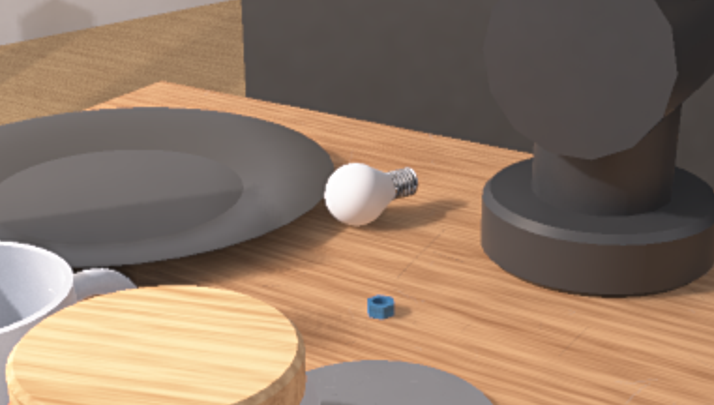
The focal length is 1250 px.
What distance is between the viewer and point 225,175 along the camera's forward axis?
782 millimetres

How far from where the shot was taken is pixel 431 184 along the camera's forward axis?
776mm

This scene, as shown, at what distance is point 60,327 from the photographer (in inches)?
14.10

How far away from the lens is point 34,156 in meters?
0.81

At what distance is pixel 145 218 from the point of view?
71.8 centimetres

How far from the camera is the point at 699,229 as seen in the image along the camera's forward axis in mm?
627
